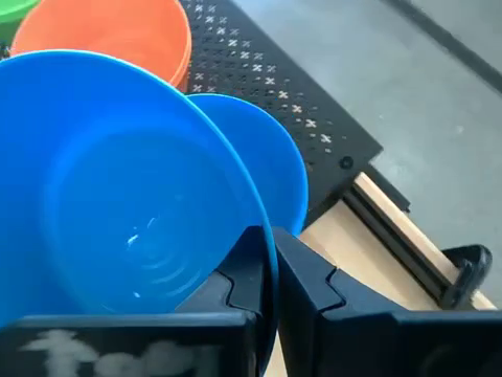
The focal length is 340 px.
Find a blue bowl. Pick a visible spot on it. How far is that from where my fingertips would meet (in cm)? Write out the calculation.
Where the fingertips would meet: at (272, 246), depth ≈ 10.9 cm
Blue bowl: at (258, 137), depth ≈ 20.3 cm
Forward = object depth − fingertip depth = 20.3 − 10.9 = 9.4 cm
Right of the fingertips ≈ 0.1 cm
Down from the fingertips ≈ -4.9 cm
Distance = √(forward² + right² + down²) = √(9.4² + 0.1² + (-4.9)²) = 10.6 cm
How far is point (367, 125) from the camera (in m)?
1.368
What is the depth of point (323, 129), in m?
0.252
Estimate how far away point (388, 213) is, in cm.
37.8
